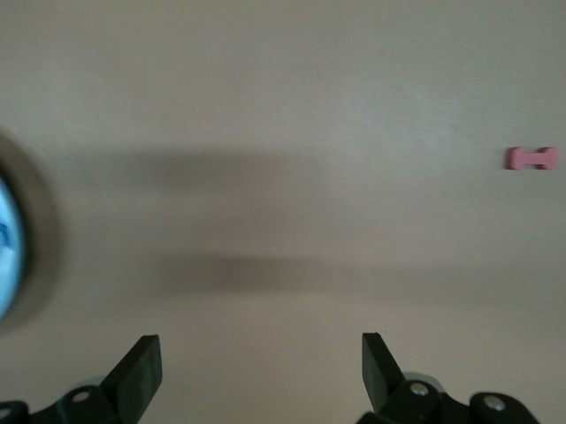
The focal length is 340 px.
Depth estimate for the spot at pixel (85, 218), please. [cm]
About 27.5 centimeters from the camera.
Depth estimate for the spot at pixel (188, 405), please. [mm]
301 millimeters.
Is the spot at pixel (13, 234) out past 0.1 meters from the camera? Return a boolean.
True
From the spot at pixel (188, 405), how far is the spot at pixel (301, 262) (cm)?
They're about 16.5 centimeters apart.
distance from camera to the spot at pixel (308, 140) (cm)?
26.2 centimeters, roughly.
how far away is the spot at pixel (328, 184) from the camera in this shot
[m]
It's 0.267 meters away.
